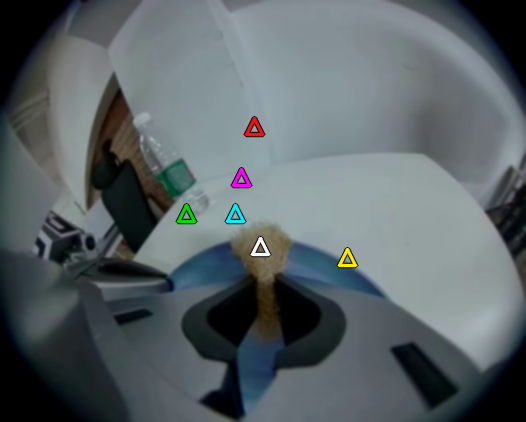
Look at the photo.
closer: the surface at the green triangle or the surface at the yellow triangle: The surface at the yellow triangle
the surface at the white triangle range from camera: 10 cm
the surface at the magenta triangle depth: 33 cm
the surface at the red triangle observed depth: 27 cm
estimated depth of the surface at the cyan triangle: 22 cm
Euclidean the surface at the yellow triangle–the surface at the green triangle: 33 cm
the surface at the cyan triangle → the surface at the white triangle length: 13 cm
